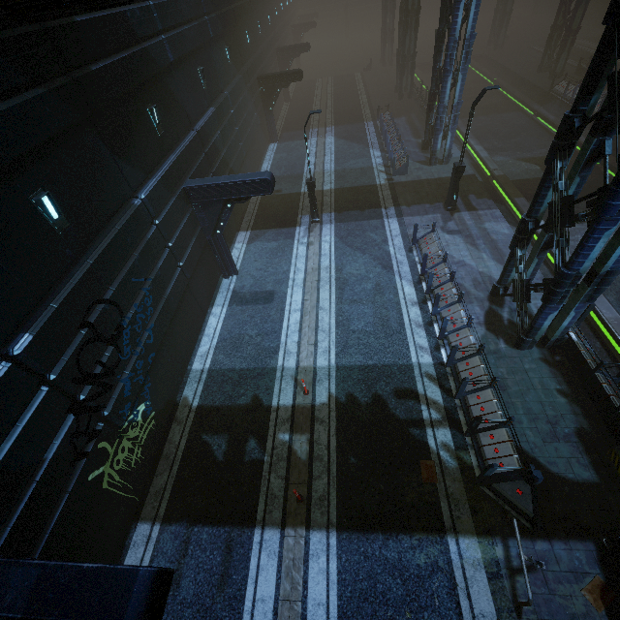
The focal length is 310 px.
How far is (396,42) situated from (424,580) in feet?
223

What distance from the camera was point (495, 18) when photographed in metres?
38.9

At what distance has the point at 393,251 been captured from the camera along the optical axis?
15.6 meters

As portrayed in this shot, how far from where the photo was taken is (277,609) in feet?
24.3

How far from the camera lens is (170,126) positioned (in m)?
12.1

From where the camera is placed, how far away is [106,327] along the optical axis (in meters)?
8.13

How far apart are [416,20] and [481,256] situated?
1002 inches

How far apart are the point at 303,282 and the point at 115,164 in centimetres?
853

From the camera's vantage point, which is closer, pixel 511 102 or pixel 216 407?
pixel 216 407

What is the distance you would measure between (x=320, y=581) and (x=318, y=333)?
770 cm

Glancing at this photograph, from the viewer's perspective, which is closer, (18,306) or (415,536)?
(18,306)

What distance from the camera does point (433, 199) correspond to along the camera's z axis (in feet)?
60.1

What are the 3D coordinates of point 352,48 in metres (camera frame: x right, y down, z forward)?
(7.11, -44.03, 52.28)

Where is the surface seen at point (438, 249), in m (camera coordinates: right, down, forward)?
(5.86, -2.76, 14.16)

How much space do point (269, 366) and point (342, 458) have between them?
4.30 m

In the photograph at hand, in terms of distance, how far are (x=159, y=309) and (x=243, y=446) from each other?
17.5 feet

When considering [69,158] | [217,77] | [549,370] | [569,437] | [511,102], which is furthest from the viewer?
[511,102]

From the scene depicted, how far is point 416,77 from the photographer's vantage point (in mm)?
38812

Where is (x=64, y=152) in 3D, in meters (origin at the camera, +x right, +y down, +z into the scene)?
(-5.88, -3.77, 7.43)

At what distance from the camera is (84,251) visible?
805cm

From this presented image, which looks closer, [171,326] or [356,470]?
[356,470]

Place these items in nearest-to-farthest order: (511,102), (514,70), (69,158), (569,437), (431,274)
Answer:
1. (69,158)
2. (569,437)
3. (431,274)
4. (511,102)
5. (514,70)

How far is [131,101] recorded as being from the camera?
9898 mm
